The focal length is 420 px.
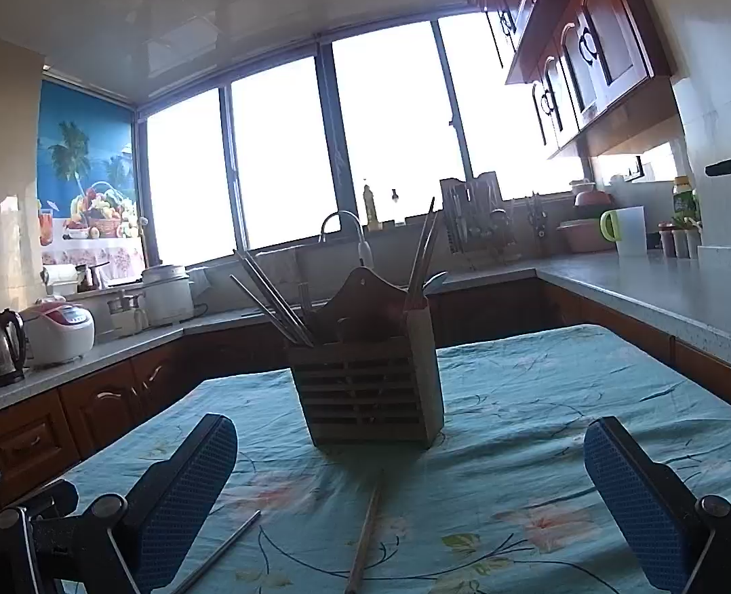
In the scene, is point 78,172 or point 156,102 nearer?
point 78,172

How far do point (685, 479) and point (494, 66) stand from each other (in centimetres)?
229.3

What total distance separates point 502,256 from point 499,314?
17.95 inches

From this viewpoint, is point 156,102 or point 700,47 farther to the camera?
point 156,102

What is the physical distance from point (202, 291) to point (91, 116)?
1.297 meters

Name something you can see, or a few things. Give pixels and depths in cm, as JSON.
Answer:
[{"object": "wooden chopstick", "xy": [358, 565], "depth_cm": 23.5}, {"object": "flowered tablecloth", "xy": [535, 407], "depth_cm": 41.5}]

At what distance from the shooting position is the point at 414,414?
39.5cm

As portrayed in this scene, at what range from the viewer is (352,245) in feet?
6.624

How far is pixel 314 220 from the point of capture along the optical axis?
7.430 feet

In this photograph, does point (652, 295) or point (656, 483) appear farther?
point (652, 295)

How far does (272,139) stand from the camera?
2268 mm

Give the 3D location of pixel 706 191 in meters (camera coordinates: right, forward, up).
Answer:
(0.742, 0.669, 0.236)

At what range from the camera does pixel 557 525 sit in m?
0.224

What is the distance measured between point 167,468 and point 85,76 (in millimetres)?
2684

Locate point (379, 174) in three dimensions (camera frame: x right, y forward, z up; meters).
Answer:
(0.067, 2.154, 0.648)

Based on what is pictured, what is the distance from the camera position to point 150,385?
1.399 metres

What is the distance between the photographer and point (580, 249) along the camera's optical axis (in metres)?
1.594

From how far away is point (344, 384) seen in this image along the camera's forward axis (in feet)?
1.387
